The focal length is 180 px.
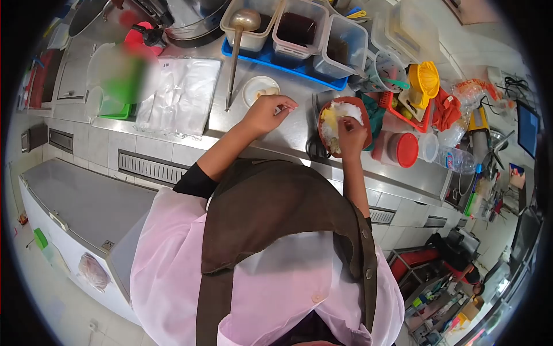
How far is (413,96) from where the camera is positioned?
425 millimetres

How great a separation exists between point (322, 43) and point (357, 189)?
33.3cm

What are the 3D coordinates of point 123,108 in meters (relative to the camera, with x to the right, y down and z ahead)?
(-0.499, -0.213, 0.377)

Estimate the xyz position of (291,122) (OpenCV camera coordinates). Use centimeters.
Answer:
(3.8, -15.1, 50.3)

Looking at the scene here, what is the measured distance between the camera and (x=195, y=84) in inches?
16.47

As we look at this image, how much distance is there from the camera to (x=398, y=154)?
0.438 m

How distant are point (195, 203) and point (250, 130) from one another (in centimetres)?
16.7

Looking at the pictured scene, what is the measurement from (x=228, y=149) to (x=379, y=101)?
0.525 m

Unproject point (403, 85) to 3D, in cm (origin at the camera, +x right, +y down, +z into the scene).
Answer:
(33.5, -23.7, 34.2)

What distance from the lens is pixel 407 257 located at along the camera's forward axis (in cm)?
175.1

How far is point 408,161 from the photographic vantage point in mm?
450

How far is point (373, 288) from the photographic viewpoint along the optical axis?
169mm

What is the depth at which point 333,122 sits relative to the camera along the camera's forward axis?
442mm

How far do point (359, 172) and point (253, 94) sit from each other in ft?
1.125

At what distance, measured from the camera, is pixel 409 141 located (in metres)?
0.437

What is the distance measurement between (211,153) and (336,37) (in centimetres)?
49.8

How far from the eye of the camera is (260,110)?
324 millimetres
